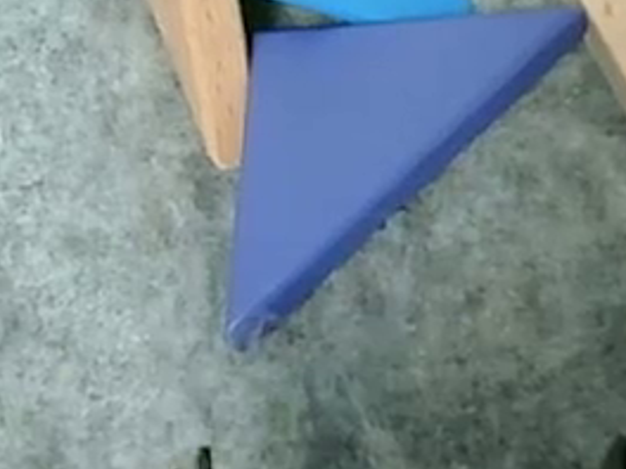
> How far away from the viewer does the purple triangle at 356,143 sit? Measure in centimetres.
Estimated at 14.0cm.
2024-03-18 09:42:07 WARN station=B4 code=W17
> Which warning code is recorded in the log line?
The recorded warning code is W17.
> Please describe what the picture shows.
The picture shows a flat, blue-violet triangular piece lying on a mottled grey surface, with parts of light wooden pieces and a bright blue object at the upper edge.
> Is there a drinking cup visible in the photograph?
No, there is not.
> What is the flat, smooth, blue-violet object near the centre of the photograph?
A triangular piece.
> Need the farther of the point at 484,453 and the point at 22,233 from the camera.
The point at 22,233 is deeper.
